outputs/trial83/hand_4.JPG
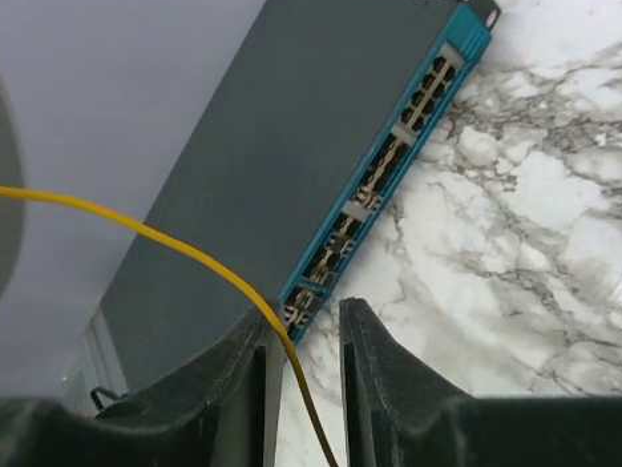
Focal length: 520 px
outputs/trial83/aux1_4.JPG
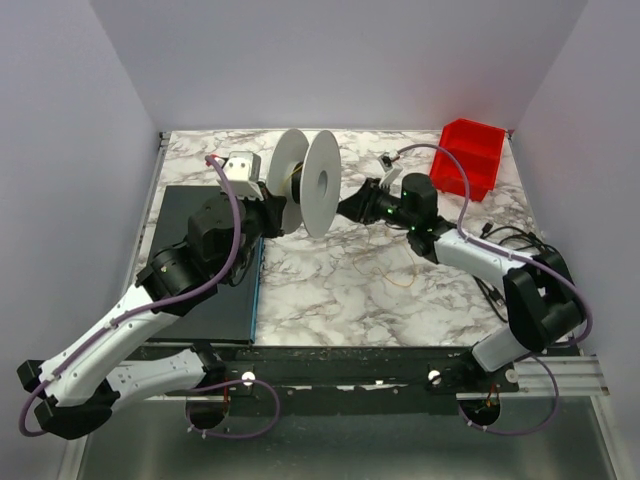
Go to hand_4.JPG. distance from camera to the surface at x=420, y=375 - 8.7 cm
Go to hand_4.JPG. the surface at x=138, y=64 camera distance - 64.1 cm
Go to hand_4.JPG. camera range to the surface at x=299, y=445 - 39.2 cm
